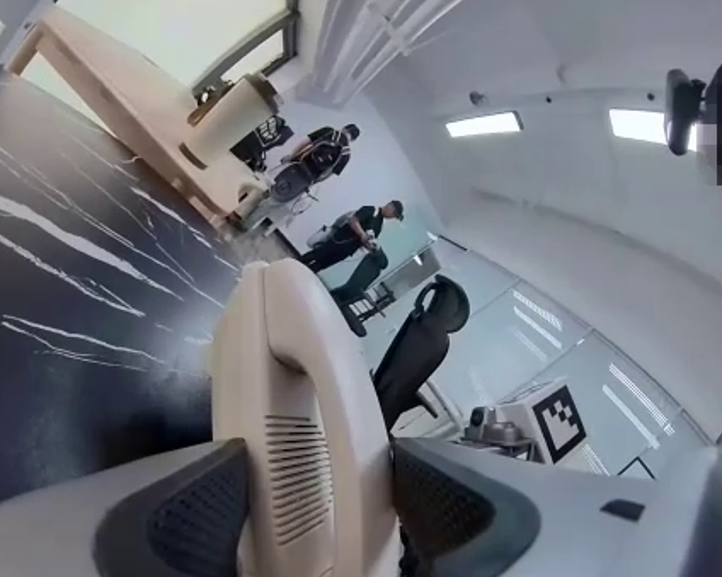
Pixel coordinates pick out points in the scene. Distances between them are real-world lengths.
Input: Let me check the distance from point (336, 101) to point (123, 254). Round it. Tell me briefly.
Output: It comes to 4.3 metres.
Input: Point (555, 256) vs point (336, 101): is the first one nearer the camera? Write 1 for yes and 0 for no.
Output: 1
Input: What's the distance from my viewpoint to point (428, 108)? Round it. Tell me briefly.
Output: That's 3.8 metres.
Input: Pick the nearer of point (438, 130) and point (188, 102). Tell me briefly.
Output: It looks like point (188, 102) is nearer.
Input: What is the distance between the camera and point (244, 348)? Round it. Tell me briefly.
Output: Around 0.1 metres.
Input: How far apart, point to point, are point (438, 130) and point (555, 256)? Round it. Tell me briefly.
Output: Just about 2.7 metres.
